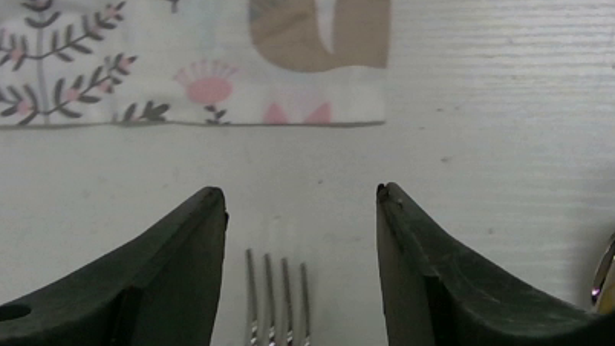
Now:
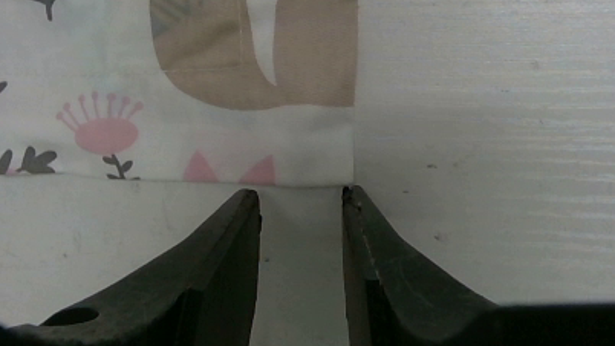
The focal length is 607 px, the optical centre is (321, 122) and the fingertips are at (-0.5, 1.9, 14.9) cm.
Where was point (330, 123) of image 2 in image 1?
[370, 79]
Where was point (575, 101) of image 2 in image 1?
[537, 63]
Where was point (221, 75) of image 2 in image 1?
[294, 48]
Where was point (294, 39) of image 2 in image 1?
[346, 23]
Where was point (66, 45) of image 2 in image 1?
[184, 29]
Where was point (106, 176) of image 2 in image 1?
[204, 122]
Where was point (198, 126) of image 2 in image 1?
[276, 83]
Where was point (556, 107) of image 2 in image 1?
[524, 68]
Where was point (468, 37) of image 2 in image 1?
[465, 22]
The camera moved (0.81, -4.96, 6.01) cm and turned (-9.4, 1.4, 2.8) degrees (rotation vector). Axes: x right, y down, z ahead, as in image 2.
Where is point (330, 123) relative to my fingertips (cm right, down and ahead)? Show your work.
In image 1: (370, 79)
Lens distortion: small
Corrected for the turn = (370, 79) rotated by (9.4, -1.4, -2.8) degrees = (351, -25)
Parallax in y = -25 − 123 = -148 px
Pixels from centre = -25 − 122 = -147 px
Depth = (focal length × move down − pixels from centre × move ahead) / parallax = (607 × (-4.96) − (-147) × 6.01) / (-148) = (-3010.72 − (-883.47)) / (-148) = -2127.25 / (-148) = 14.4 cm
Right of the camera = (x − centre x) × depth / focal length = (330 − 321) × 14.4 / 607 = 0.2 cm
Down from the camera = (y − centre y) × depth / focal length = (123 − 122) × 14.4 / 607 = 0.0 cm
Offset = (right, down, depth) − fingertips = (0.2, 0.0, 14.4) − (-0.5, 1.9, 14.9) = (0.7, -1.9, -0.5) cm
Would the fingertips close on that exact spot? maybe
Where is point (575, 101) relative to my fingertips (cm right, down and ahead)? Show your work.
In image 1: (537, 63)
Lens distortion: small
Corrected for the turn = (537, 63) rotated by (9.4, -1.4, -2.8) degrees = (521, -50)
Parallax in y = -50 − 101 = -151 px
Pixels from centre = -50 − 122 = -172 px
Depth = (focal length × move down − pixels from centre × move ahead) / parallax = (607 × (-4.96) − (-172) × 6.01) / (-151) = (-3010.72 − (-1033.72)) / (-151) = -1977 / (-151) = 13.1 cm
Right of the camera = (x − centre x) × depth / focal length = (575 − 321) × 13.1 / 607 = 5.5 cm
Down from the camera = (y − centre y) × depth / focal length = (101 − 122) × 13.1 / 607 = -0.5 cm
Offset = (right, down, depth) − fingertips = (5.5, -0.5, 13.1) − (-0.5, 1.9, 14.9) = (6.0, -2.4, -1.8) cm
Would the fingertips close on that exact spot? no
